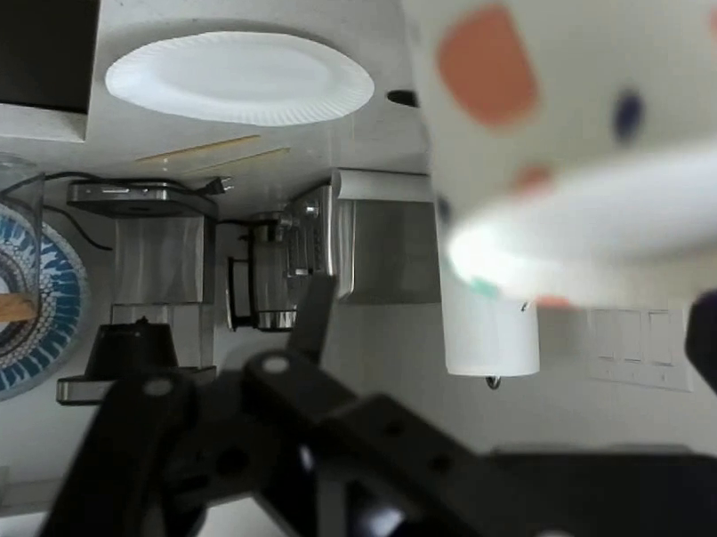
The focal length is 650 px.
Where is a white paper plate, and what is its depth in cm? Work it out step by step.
Position in the image: (242, 80)
Opposite edges: (106, 70), (374, 86)
Size in pixels = sqrt((374 - 106)**2 + (86 - 70)**2) = 268 px
Physical size ~ 21.8 cm
Distance from the camera = focal length * physical size / size in pixels = 650 * 21.8 / 268 = 52.9 cm
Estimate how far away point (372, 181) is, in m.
0.962
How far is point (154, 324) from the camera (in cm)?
102.5
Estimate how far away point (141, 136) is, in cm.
77.3
